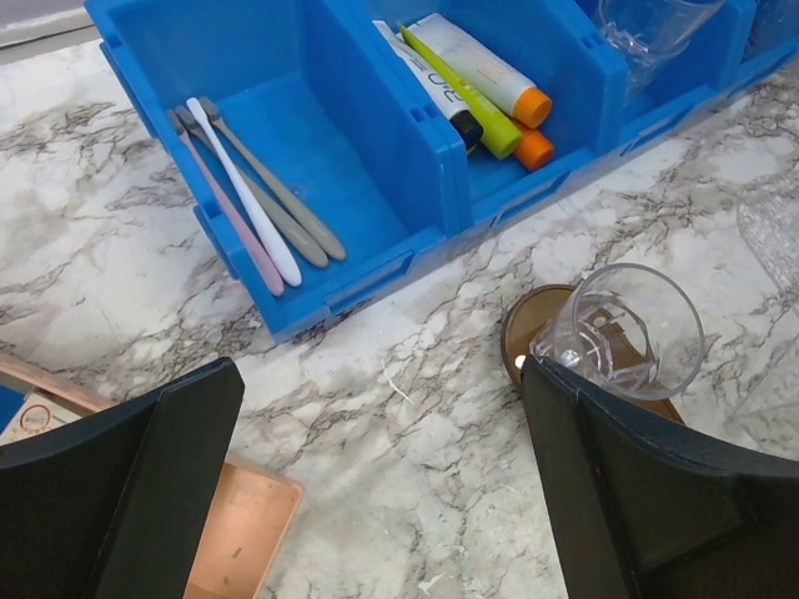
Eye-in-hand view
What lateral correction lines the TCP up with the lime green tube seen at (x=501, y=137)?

9.1 centimeters right

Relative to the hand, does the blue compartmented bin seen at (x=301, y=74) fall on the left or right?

left

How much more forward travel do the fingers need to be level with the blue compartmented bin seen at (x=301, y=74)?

35.9 centimeters

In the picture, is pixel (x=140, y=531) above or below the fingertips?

below

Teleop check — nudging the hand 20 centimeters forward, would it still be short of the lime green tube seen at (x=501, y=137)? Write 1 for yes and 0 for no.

1

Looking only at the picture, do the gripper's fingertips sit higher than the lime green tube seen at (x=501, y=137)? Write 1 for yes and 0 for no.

0

